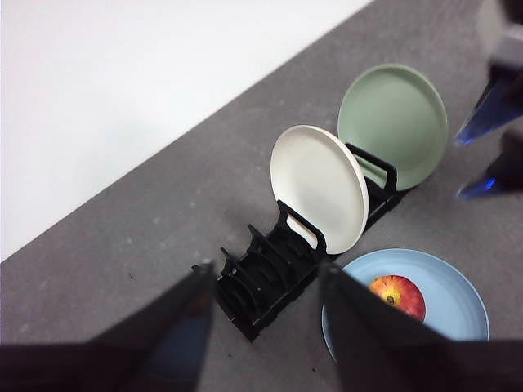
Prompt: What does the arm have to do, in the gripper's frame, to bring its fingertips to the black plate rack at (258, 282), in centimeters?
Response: left: 1.4 centimeters, down: 25.1 centimeters, forward: 37.2 centimeters

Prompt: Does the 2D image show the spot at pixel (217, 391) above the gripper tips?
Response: no

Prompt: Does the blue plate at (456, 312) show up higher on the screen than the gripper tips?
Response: no

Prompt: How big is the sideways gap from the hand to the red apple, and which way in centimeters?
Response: right: 15.5 centimeters

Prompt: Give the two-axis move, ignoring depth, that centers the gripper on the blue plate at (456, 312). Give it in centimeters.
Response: right: 23.8 centimeters, down: 23.0 centimeters

